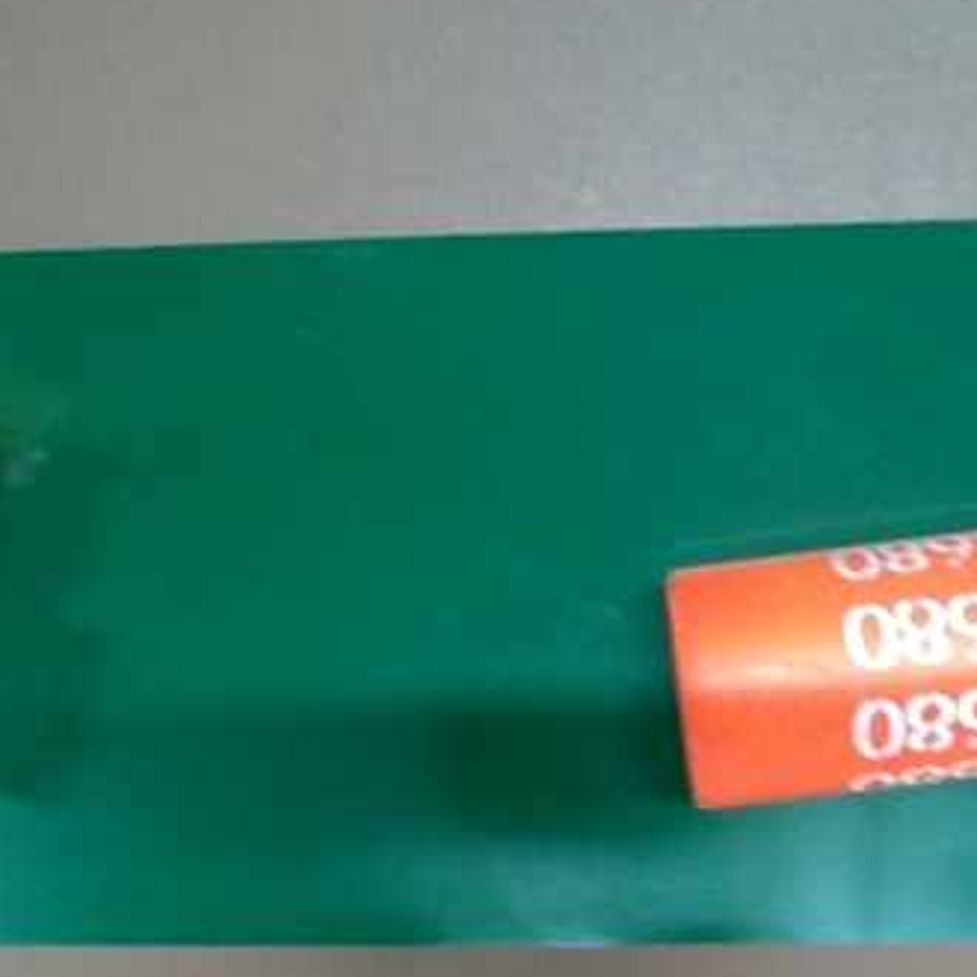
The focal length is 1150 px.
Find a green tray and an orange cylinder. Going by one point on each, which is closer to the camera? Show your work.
Green tray: pixel (324, 522), depth ≈ 23.8 cm
Orange cylinder: pixel (931, 661), depth ≈ 20.7 cm
Comparison: 20.7 < 23.8
Closer: orange cylinder
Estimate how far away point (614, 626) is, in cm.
23.8
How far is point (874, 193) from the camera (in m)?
0.294
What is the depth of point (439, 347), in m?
0.233
